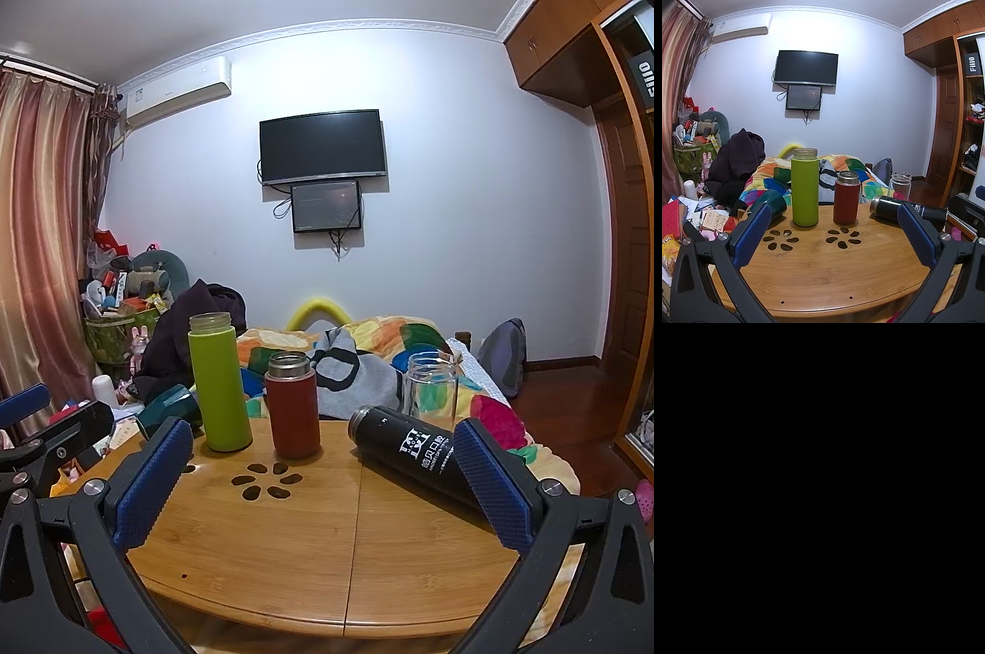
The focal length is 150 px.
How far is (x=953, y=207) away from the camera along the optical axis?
0.314 ft

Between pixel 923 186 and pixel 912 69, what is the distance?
1935 mm

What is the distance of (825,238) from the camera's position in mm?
305

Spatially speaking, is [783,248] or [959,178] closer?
[783,248]

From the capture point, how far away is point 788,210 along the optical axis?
41.3 centimetres

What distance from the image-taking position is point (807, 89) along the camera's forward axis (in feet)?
5.40

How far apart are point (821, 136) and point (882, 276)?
5.833 feet

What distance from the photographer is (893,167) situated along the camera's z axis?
217.0 cm

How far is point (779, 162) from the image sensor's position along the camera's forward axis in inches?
39.57

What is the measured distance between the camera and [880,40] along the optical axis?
62.99 inches

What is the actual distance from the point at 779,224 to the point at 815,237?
9.9 centimetres

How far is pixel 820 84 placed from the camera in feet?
5.41

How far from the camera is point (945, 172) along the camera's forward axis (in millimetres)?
1806

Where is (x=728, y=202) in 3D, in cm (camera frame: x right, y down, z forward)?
(-51.3, 21.7, 68.1)

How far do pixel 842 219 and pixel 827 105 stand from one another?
1.66m

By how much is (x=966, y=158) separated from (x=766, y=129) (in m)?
2.34

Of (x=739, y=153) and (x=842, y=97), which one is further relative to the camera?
(x=842, y=97)

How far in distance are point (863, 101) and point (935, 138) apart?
1.41 meters

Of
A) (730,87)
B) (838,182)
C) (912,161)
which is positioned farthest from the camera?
(912,161)

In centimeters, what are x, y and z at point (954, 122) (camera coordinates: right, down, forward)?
(192.7, -58.5, 159.2)

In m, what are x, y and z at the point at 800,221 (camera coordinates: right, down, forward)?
(-0.057, 0.141, 0.340)

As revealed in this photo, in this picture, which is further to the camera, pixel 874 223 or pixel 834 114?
pixel 834 114

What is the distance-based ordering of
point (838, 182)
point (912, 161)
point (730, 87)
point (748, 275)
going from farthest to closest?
1. point (912, 161)
2. point (730, 87)
3. point (838, 182)
4. point (748, 275)
